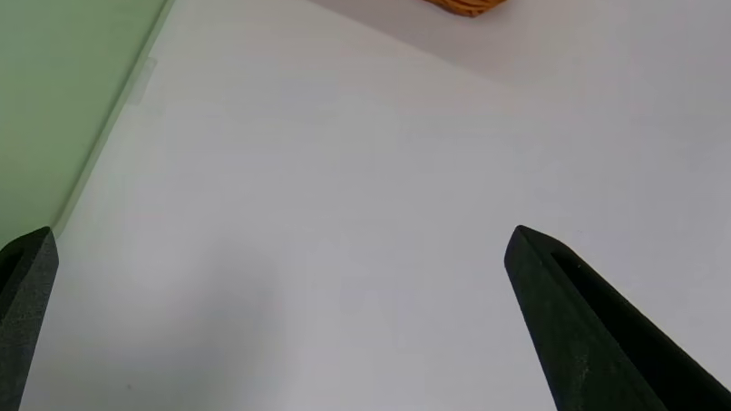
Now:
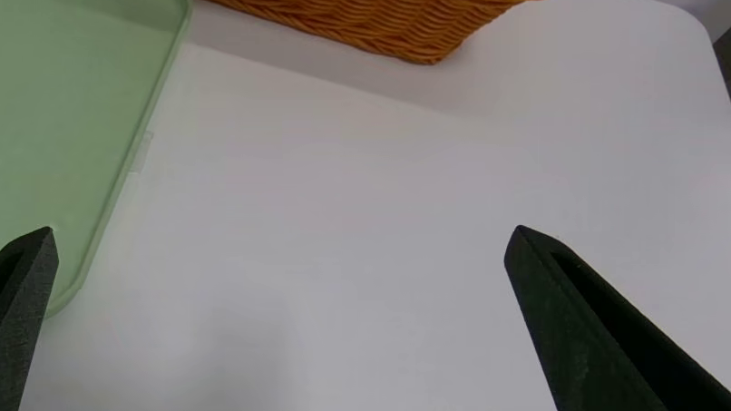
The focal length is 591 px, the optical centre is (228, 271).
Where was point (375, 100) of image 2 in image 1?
[406, 50]
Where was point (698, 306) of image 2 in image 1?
[711, 316]
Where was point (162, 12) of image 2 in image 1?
out of view
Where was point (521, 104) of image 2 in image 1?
[561, 74]
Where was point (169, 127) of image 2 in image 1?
[175, 55]
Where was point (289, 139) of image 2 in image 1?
[308, 84]
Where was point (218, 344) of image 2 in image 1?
[208, 311]
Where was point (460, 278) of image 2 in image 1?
[474, 262]
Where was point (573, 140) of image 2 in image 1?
[610, 120]
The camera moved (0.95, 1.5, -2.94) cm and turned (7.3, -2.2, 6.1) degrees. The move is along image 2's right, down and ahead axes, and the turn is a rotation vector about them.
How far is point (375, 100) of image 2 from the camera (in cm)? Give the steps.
Match in image 1: (406, 50)
Lens distortion: small
Without the rotation = (406, 50) rotated by (-7.3, 2.2, -6.1) degrees = (403, 112)
Shift in x = 403 - 375 = 28 px
Pixels from centre = 403 - 228 = 175 px
Depth = (focal length * move right - pixels from centre * move ahead) / shift = (591 * 0.95 - 175 * (-2.94)) / 28 = (561.45 - (-514.5)) / 28 = 1075.95 / 28 = 38.4 cm
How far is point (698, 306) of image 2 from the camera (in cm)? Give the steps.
Match in image 1: (711, 316)
Lens distortion: small
Without the rotation = (711, 316) rotated by (-7.3, 2.2, -6.1) degrees = (763, 340)
Shift in x = 763 - 698 = 65 px
Pixels from centre = 763 - 228 = 535 px
Depth = (focal length * move right - pixels from centre * move ahead) / shift = (591 * 0.95 - 535 * (-2.94)) / 65 = (561.45 - (-1572.9)) / 65 = 2134.35 / 65 = 32.8 cm
